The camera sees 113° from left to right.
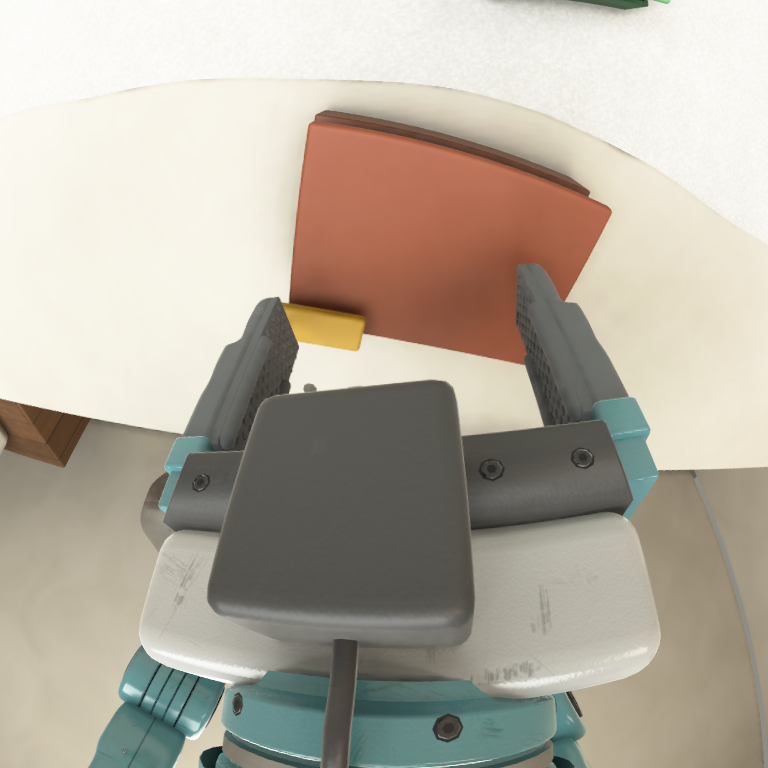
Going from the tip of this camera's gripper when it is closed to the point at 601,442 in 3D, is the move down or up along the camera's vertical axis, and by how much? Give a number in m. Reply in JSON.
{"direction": "down", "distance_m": 0.043}

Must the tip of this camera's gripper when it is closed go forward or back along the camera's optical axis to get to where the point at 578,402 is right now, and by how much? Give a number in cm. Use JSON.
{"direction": "back", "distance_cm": 6.8}

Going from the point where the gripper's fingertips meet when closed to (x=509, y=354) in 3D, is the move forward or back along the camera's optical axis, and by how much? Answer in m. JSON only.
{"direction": "forward", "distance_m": 0.049}

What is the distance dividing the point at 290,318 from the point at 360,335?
0.035 m

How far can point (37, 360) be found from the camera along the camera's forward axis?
0.942 feet

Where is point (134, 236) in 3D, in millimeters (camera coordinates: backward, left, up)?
(-209, 166, 98)

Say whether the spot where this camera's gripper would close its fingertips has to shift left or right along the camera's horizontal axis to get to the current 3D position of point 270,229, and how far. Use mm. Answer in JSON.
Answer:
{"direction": "left", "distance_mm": 74}

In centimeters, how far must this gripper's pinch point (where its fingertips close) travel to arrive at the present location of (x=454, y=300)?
3.8

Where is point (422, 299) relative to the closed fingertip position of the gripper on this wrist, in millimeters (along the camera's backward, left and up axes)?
(-26, -12, 9)

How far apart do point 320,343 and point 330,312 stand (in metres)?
0.018

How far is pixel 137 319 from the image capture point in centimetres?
25.7

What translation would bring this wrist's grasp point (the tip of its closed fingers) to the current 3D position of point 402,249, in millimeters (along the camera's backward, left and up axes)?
(-7, -2, 27)

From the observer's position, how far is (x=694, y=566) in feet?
4.422

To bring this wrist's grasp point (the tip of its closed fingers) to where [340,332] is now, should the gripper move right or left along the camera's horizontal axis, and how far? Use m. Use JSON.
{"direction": "left", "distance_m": 0.027}

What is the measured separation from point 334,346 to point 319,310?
0.068ft

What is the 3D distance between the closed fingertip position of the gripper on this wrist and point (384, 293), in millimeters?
27

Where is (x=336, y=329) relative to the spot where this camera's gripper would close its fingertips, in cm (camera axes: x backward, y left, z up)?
(-2.9, 2.9, -0.5)

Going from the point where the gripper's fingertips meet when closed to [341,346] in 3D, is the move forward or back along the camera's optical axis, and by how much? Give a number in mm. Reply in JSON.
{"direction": "forward", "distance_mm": 36}

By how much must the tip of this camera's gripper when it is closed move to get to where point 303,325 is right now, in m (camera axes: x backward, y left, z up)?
(-0.027, 0.045, -0.003)

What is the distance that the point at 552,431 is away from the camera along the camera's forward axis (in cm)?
7.1
